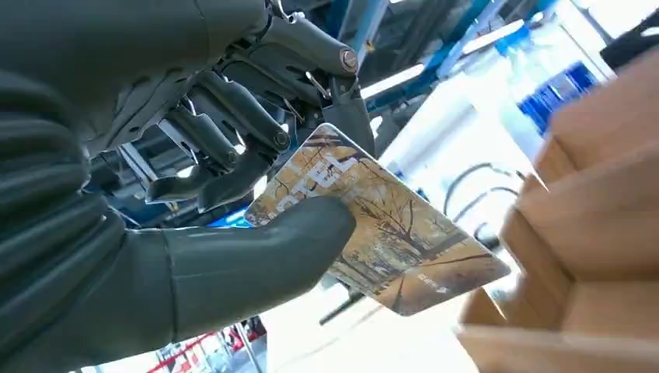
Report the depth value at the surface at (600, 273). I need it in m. 0.152 m
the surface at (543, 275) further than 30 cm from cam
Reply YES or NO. NO
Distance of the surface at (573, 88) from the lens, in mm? 296 mm
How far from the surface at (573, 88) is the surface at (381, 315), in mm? 472 mm
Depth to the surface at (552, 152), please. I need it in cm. 18.3 cm
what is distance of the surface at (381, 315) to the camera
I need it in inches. 24.3 in
